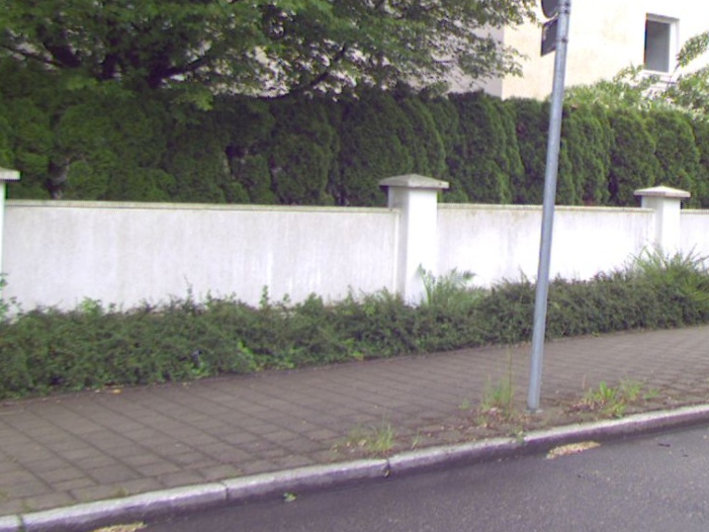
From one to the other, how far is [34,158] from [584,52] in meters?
12.3

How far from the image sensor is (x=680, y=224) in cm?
1197

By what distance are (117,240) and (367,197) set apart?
102 inches

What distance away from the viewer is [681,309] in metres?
10.6

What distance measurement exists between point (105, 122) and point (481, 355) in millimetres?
3593

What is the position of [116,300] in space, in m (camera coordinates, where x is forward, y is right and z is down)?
(8.24, -1.82, 0.25)

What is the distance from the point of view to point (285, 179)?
931 centimetres

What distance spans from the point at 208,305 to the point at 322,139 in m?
1.90

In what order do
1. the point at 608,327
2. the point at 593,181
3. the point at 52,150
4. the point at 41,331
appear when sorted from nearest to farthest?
the point at 41,331 < the point at 52,150 < the point at 608,327 < the point at 593,181

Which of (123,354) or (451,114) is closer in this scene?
(123,354)

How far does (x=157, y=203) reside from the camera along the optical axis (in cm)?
836

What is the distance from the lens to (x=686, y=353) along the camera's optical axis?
27.6 ft

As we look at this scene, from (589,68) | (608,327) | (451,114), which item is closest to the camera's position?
(608,327)

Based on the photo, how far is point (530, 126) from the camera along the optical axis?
11.3 metres

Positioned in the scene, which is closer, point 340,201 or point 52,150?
point 52,150

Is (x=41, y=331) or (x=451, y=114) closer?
(x=41, y=331)

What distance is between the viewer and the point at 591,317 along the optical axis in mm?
10020

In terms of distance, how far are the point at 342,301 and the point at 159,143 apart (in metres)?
2.09

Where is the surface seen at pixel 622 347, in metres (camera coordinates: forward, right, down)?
(8.93, 2.44, 0.72)

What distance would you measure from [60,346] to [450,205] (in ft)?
13.7

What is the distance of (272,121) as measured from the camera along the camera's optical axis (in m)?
9.34

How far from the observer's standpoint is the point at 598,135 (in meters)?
11.8

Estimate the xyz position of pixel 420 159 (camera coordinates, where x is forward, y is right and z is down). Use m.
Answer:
(10.06, 0.68, -1.04)
